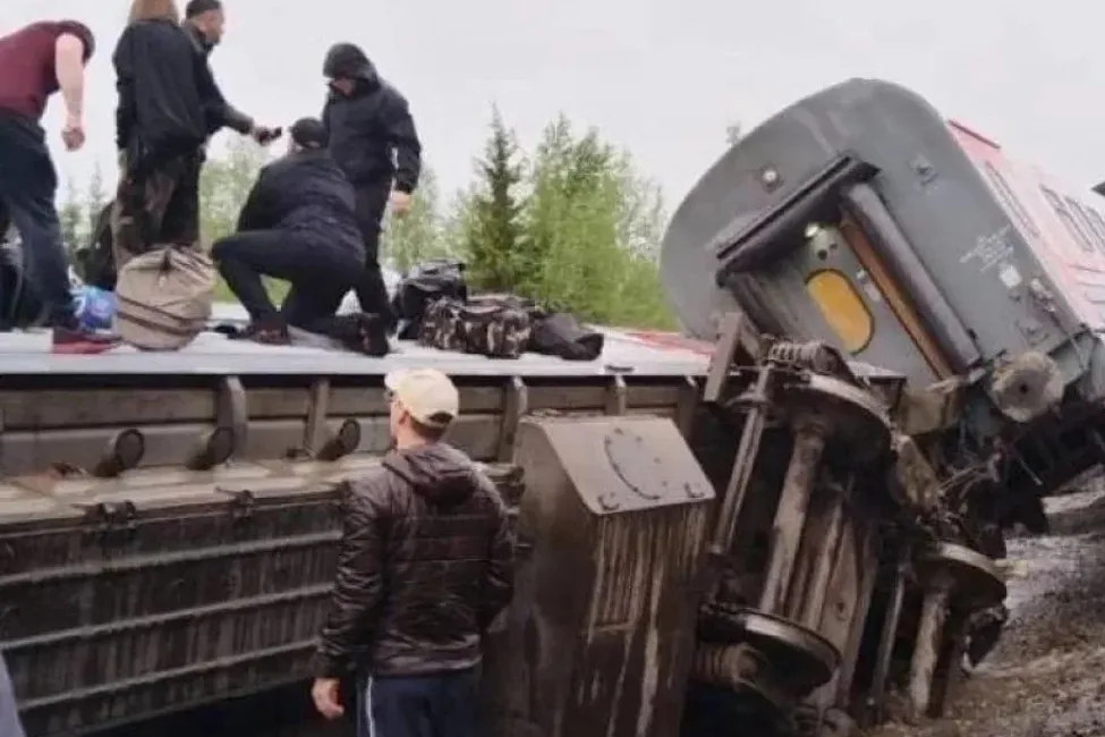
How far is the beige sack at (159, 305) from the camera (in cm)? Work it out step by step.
Edges: (114, 294), (214, 294)
Physical size ≈ 28.7 cm
Size in pixels = 214 - 114 = 100 px
Focal length ≈ 1520 px
Distance from the camera = focal length · physical size / size in pixels = 1520 · 28.7 / 100 = 436.2 cm
